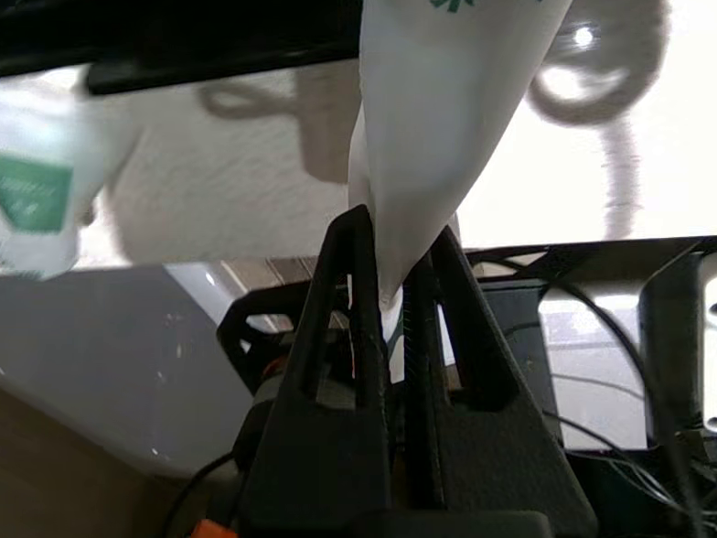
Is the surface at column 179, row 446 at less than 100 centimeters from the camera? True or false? false
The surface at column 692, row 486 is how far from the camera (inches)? 16.1
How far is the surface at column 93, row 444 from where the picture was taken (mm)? 1578
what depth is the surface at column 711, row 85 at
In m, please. 0.173
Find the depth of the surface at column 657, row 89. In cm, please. 17.7
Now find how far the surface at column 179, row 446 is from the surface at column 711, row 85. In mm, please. 1494
